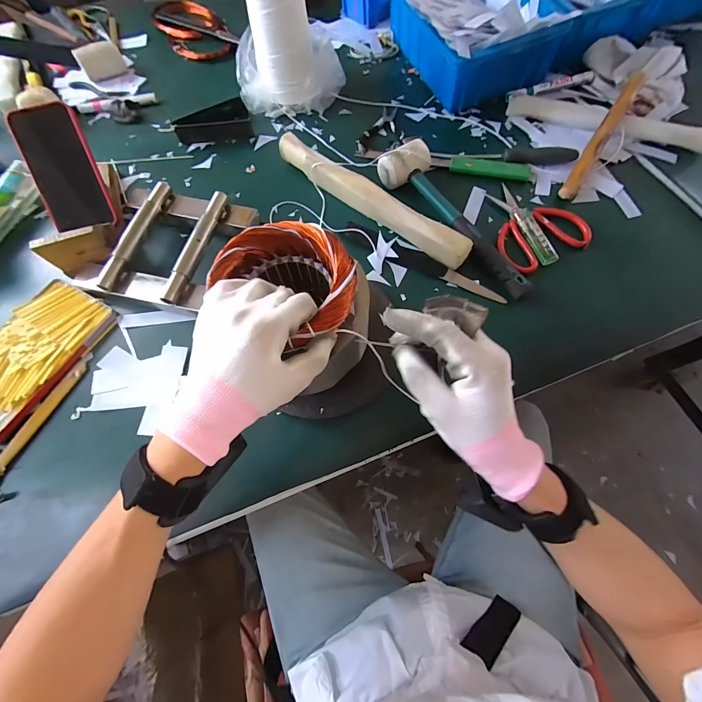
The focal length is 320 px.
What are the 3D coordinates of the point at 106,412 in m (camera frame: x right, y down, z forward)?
(-0.288, 0.072, 0.380)

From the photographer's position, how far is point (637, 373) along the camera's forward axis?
1144 millimetres

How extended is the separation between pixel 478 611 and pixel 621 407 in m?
1.098

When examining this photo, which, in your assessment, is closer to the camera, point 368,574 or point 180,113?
point 368,574

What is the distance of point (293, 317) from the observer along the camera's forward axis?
0.233 meters

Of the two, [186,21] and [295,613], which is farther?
[186,21]

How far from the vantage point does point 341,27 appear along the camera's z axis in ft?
2.089

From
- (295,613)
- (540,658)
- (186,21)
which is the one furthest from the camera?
(186,21)

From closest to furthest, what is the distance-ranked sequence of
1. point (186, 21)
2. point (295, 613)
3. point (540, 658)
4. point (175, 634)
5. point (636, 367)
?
point (540, 658), point (295, 613), point (175, 634), point (186, 21), point (636, 367)

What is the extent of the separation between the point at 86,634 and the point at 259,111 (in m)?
0.695

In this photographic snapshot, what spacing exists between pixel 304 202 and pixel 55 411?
16.79 inches

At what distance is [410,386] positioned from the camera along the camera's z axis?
0.794 ft

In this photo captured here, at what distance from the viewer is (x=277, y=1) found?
457mm

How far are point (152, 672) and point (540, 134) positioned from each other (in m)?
1.072

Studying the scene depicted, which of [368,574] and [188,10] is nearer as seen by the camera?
[368,574]

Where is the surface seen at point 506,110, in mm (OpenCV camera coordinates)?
(258, -398, 534)

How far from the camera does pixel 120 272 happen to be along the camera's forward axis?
42.2 centimetres

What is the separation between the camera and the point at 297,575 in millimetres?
463

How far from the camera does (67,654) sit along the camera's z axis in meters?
0.187

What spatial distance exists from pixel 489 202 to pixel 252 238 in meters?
0.361

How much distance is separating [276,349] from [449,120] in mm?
540

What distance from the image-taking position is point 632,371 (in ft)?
3.776

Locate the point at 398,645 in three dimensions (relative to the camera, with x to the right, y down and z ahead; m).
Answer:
(0.053, 0.325, 0.356)
